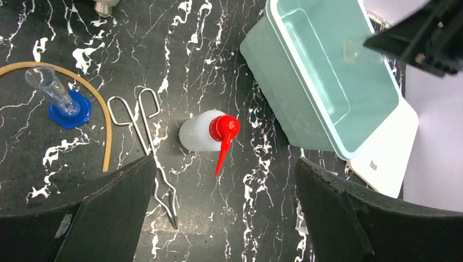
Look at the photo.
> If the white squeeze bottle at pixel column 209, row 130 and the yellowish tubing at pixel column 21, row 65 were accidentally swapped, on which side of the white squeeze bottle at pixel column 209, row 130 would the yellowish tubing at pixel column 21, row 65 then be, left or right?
right
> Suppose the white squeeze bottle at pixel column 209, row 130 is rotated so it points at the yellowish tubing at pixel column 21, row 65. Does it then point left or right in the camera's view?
left
